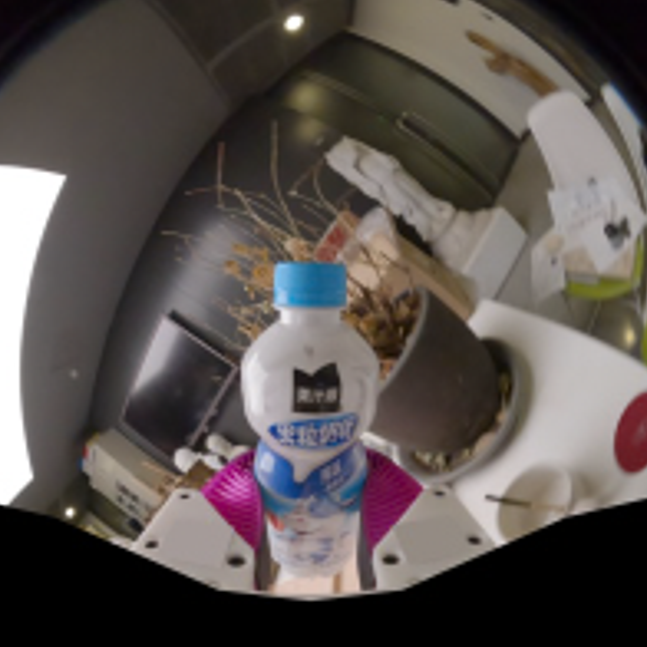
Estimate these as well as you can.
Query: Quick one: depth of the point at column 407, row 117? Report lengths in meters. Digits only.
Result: 2.426
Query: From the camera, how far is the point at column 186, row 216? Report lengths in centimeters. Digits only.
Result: 239.9
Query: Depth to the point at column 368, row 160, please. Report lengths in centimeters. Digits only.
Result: 183.6
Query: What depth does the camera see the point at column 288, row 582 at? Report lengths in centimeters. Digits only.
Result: 47.1
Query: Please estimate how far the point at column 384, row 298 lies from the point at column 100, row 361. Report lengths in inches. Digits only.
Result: 138.4
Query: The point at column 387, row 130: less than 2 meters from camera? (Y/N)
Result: N.
